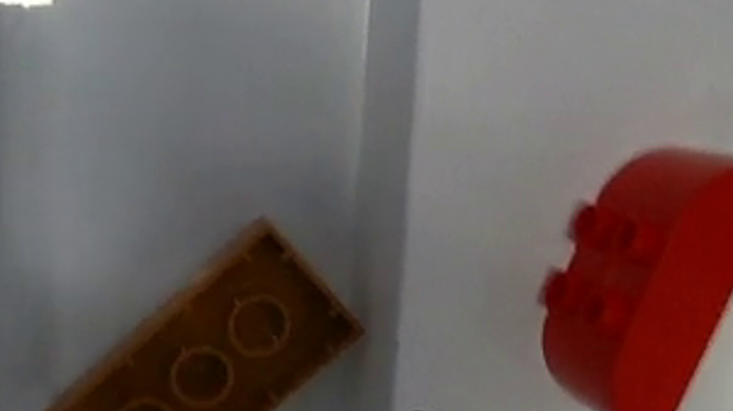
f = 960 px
1. Reading this image like a line of English text, which would you reach first, the small brown plastic brick seen at 200,370 or the red plastic bricks?
The small brown plastic brick.
2. To give the red plastic bricks more sideways clearance from the small brown plastic brick seen at 200,370, which way should the red plastic bricks be slid in the image, left or right?
Right.
